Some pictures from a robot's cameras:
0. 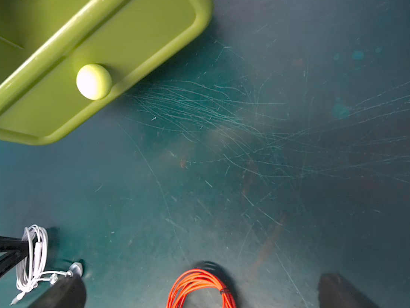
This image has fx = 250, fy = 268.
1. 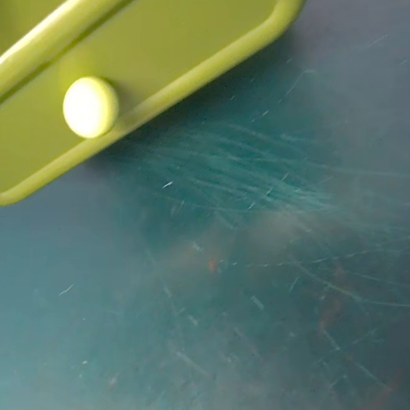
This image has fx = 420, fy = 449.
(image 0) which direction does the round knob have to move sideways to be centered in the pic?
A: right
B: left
A
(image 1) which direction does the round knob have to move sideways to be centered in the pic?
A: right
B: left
A
